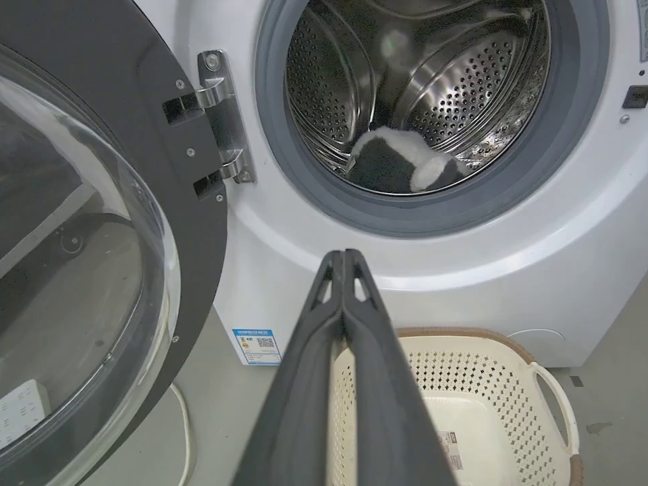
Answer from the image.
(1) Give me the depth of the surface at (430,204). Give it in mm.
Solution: roughly 446 mm
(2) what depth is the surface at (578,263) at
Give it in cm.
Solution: roughly 39.9 cm
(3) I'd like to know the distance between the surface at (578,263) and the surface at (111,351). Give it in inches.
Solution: roughly 20.9 in
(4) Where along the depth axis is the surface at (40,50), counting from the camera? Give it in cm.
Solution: roughly 20.0 cm
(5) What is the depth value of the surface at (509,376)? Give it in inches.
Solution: roughly 19.0 in
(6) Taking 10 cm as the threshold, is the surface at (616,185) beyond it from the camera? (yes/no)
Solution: yes
